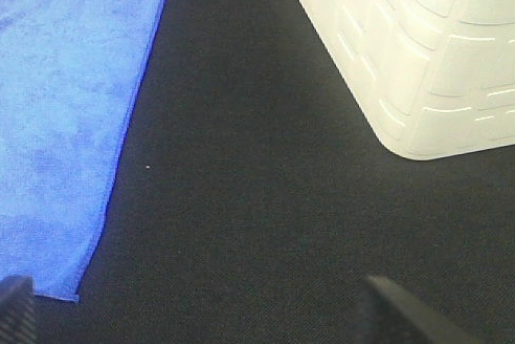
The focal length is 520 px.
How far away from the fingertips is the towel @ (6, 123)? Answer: 0.425 m
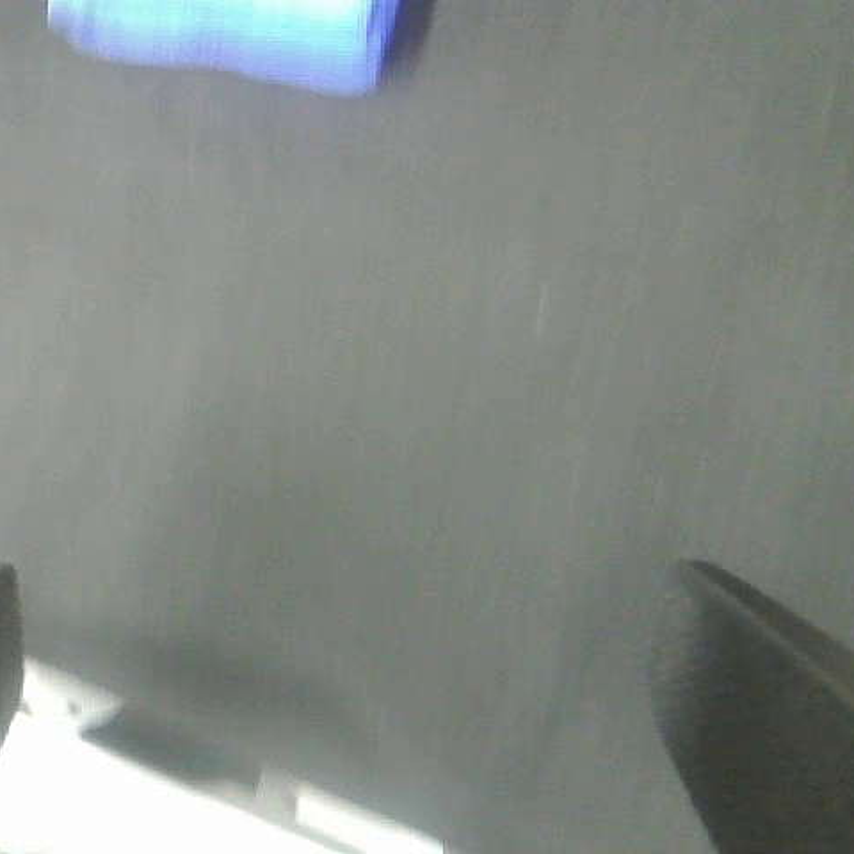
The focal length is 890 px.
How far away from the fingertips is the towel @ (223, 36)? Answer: 0.386 m
